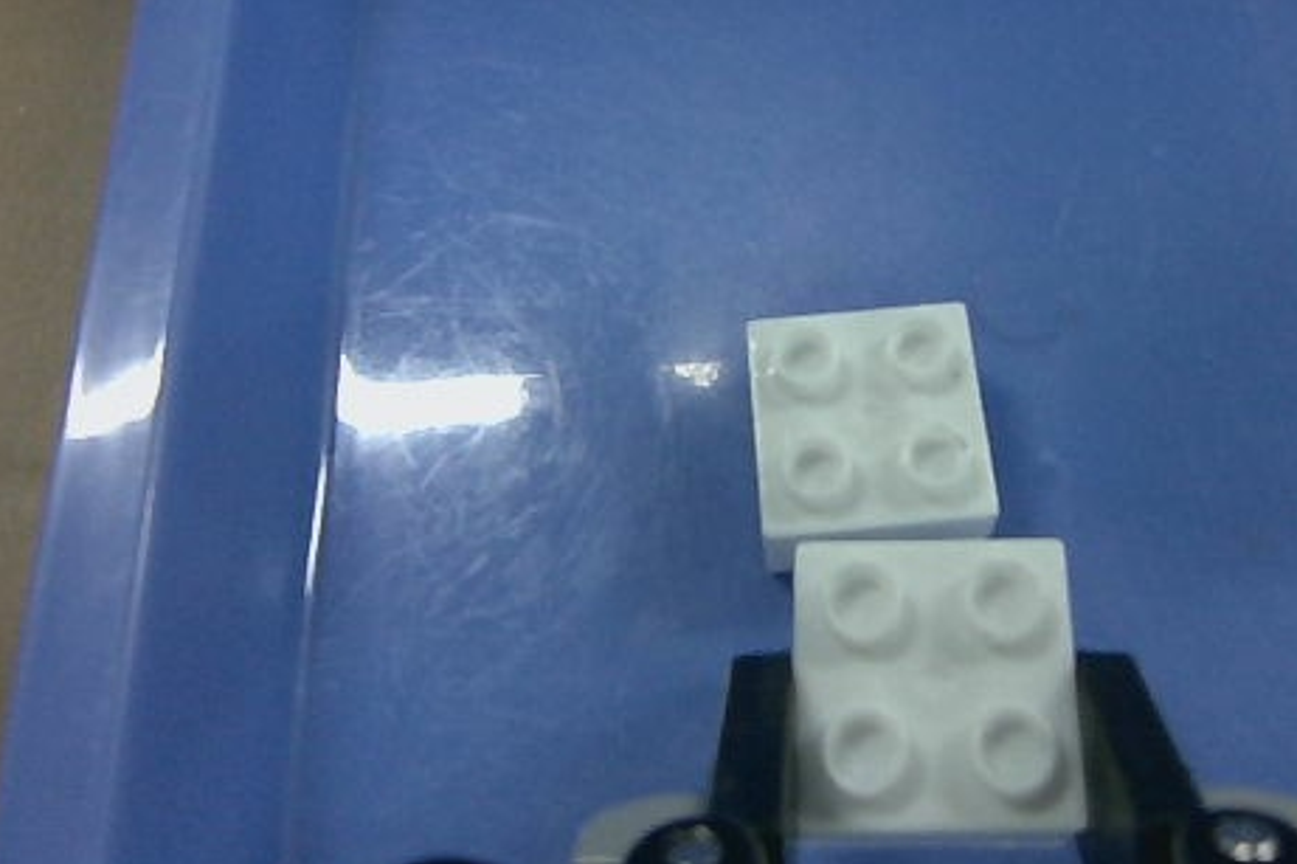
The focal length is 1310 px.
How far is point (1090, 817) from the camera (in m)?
0.143
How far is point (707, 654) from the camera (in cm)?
18.6
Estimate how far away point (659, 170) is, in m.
0.222
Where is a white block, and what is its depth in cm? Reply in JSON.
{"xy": [932, 645], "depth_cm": 14.9}
